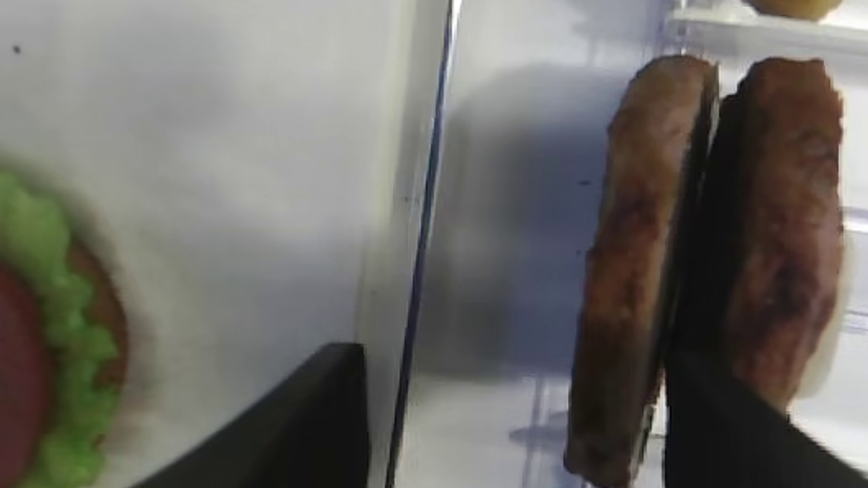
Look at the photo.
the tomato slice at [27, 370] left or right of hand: left
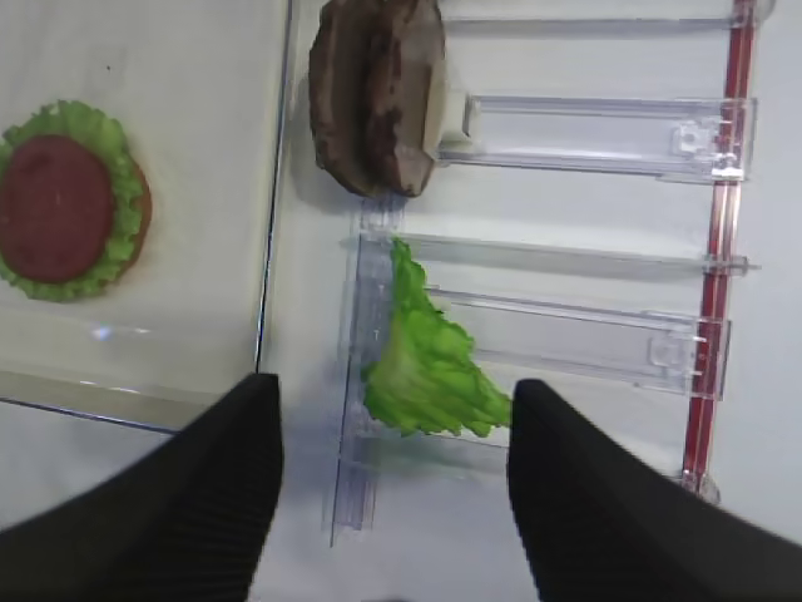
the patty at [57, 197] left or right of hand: left
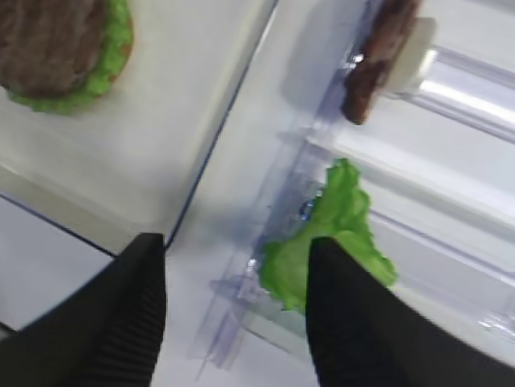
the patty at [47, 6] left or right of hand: left
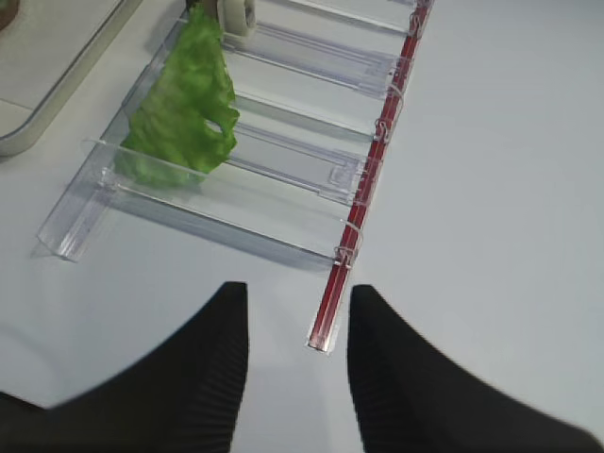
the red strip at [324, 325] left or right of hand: right
